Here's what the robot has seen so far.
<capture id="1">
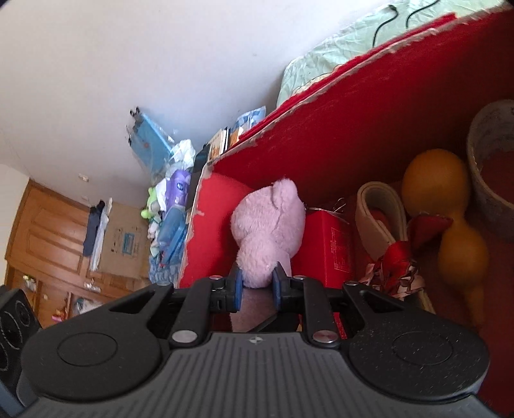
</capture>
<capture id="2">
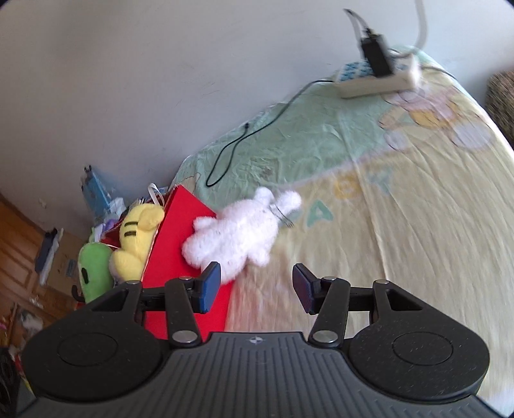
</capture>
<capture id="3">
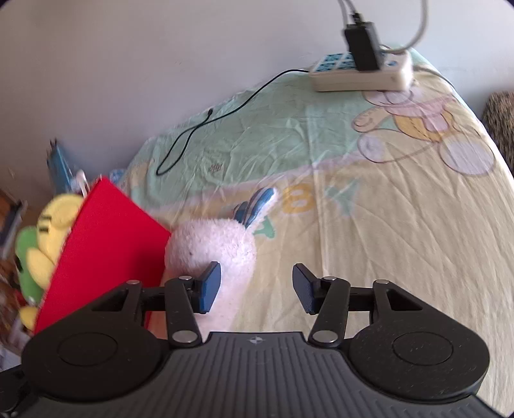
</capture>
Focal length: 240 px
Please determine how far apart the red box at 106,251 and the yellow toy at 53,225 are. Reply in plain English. ~65 mm
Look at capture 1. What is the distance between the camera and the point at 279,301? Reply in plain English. It's about 95 mm away.
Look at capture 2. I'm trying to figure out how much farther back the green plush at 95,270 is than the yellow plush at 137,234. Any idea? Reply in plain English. It's 81 mm farther away.
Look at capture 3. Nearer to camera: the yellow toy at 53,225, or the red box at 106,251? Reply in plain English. The yellow toy is nearer the lens.
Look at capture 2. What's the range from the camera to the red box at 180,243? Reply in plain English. 265 mm or so.
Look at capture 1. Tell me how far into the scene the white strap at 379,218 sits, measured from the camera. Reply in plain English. Roughly 176 mm.
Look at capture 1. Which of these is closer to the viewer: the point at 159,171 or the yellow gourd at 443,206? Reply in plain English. The yellow gourd at 443,206 is in front.
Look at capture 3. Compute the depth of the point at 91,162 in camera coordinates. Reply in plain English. Maybe 818 mm.
